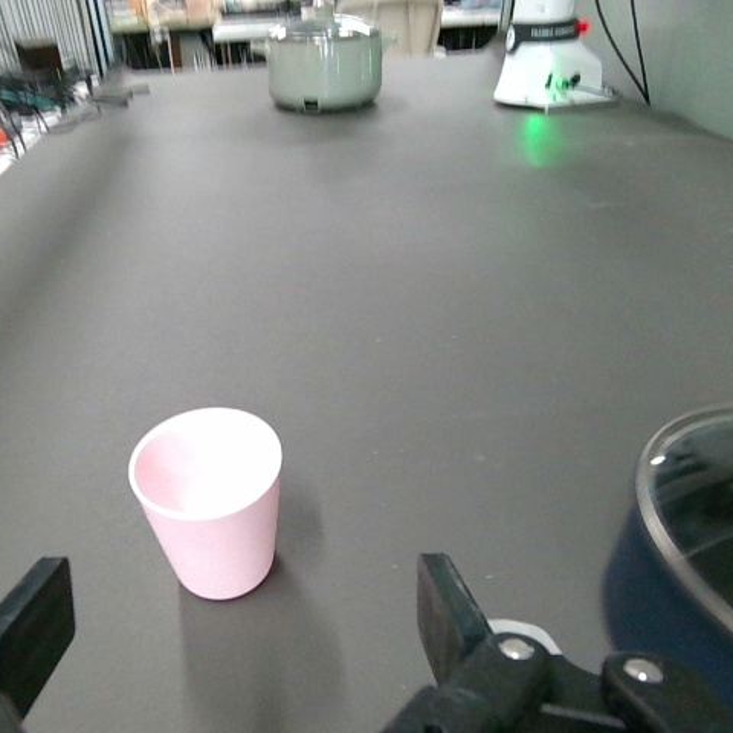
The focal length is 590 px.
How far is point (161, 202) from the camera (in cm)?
83.6
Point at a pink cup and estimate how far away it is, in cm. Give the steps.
Location: (205, 472)
Endpoints: (181, 414), (262, 578)
Apparent size = sqrt((262 - 181)^2 + (578 - 414)^2) = 183 px
Real size ≈ 9.9 cm
Depth = focal length * real size / apparent size = 590 * 9.9 / 183 = 31.9 cm
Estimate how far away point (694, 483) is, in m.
0.267
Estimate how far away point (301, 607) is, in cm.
31.3
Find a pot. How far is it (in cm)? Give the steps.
Location: (322, 54)
Endpoints: (267, 66), (384, 49)
Apparent size = sqrt((384 - 267)^2 + (66 - 49)^2) = 118 px
Real size ≈ 23.9 cm
Depth = focal length * real size / apparent size = 590 * 23.9 / 118 = 119.5 cm
